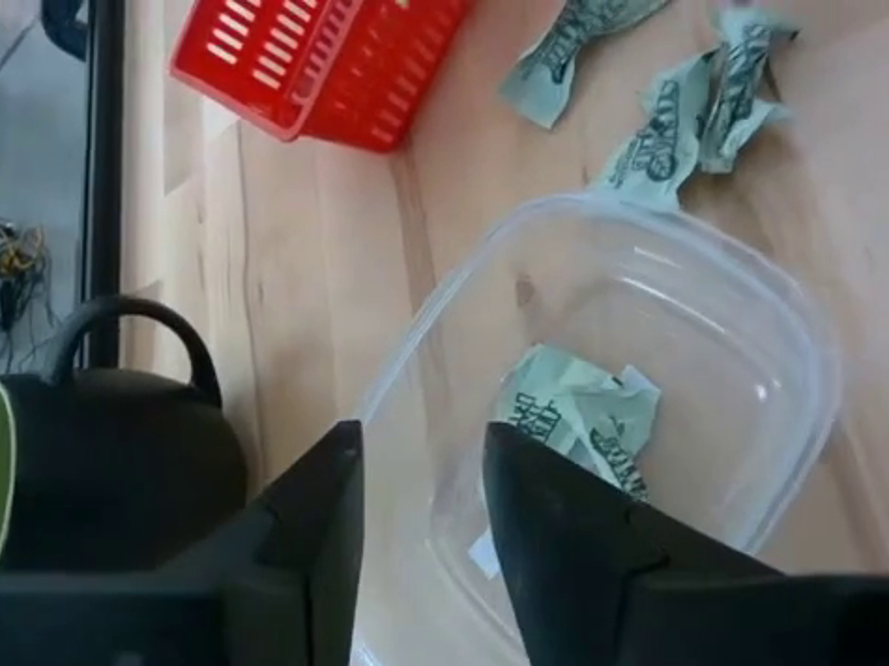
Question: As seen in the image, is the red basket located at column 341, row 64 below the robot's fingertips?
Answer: No.

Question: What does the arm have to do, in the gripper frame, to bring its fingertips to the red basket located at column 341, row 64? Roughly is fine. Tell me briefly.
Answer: You'd move 2 centimeters left, 7 centimeters up and 13 centimeters forward.

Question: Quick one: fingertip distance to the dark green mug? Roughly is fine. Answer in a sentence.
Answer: The gap between the jaw tips and the dark green mug is about 16 centimeters.

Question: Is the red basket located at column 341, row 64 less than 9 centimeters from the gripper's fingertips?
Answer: No

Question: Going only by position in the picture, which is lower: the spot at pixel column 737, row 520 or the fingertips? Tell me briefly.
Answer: In the picture, the spot at pixel column 737, row 520 appears lower than the fingertips.

